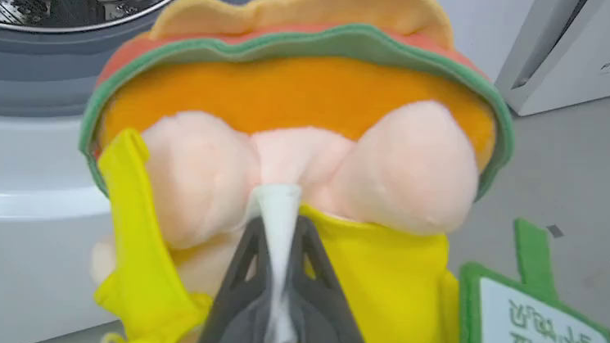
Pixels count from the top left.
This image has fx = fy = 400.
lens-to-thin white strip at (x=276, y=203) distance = 4.2 in
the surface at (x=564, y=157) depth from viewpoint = 27.7 in
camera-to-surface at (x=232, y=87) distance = 5.1 in
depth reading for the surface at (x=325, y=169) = 4.7 in
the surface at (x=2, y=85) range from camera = 9.2 in
